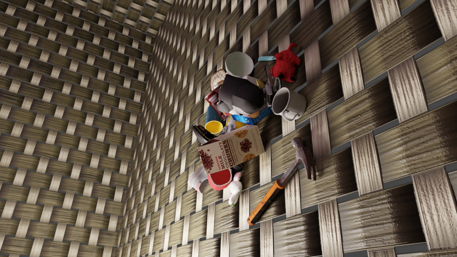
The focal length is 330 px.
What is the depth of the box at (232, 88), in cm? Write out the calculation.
Endpoints: (227, 74), (254, 85)
Physical span: about 11.3 cm
Span in pixels = sqrt((254 - 227)^2 + (85 - 74)^2) = 29 px
Depth = focal length * physical span / span in pixels = 330 * 11.3 / 29 = 128.6 cm
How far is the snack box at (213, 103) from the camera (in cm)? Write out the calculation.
Endpoints: (211, 91), (230, 115)
Physical span: about 12.2 cm
Span in pixels = sqrt((230 - 211)^2 + (115 - 91)^2) = 31 px
Depth = focal length * physical span / span in pixels = 330 * 12.2 / 31 = 129.9 cm
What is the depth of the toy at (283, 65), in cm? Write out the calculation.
Endpoints: (293, 42), (283, 80)
Physical span: about 12.8 cm
Span in pixels = sqrt((293 - 283)^2 + (80 - 42)^2) = 39 px
Depth = focal length * physical span / span in pixels = 330 * 12.8 / 39 = 108.3 cm
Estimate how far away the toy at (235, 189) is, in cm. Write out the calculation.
Endpoints: (239, 172), (231, 206)
Physical span: about 12.4 cm
Span in pixels = sqrt((239 - 231)^2 + (206 - 172)^2) = 35 px
Depth = focal length * physical span / span in pixels = 330 * 12.4 / 35 = 116.9 cm
